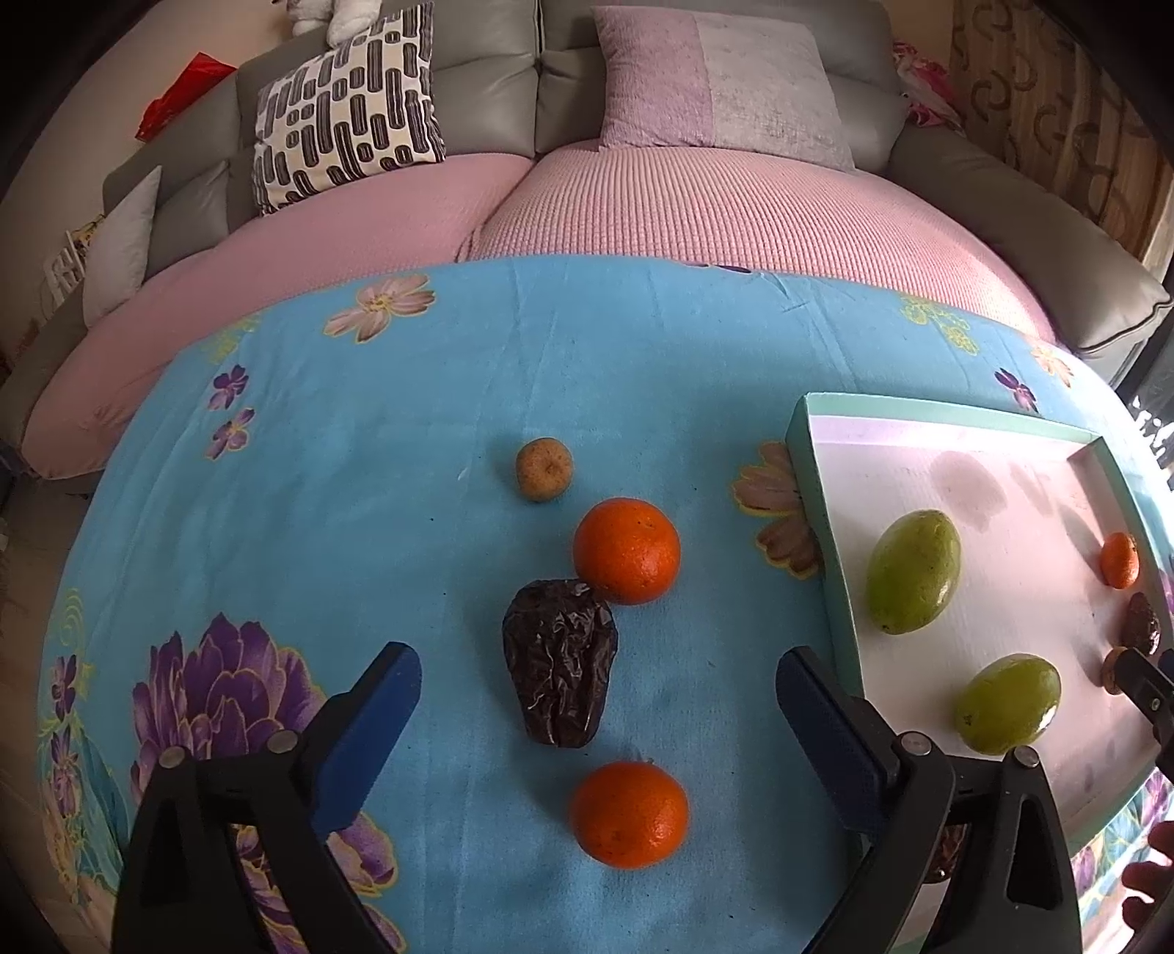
Where would the dark wrinkled date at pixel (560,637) be in the camera's coordinate system (x right, y up, z backward)? Give x, y, z in centimetres. Answer: (-1.1, -3.7, -13.4)
